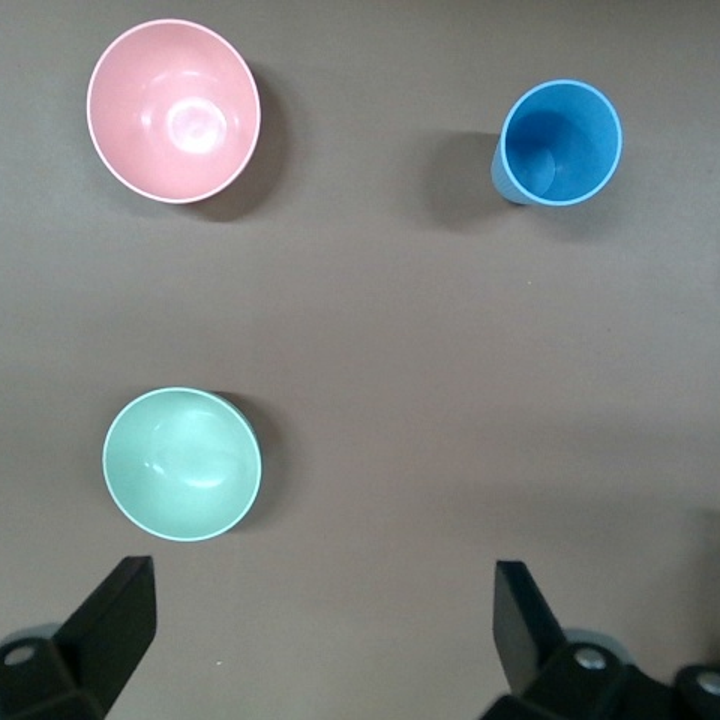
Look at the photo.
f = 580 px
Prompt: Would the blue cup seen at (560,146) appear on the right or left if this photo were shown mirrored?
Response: left

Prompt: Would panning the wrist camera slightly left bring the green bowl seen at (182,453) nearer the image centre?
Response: yes

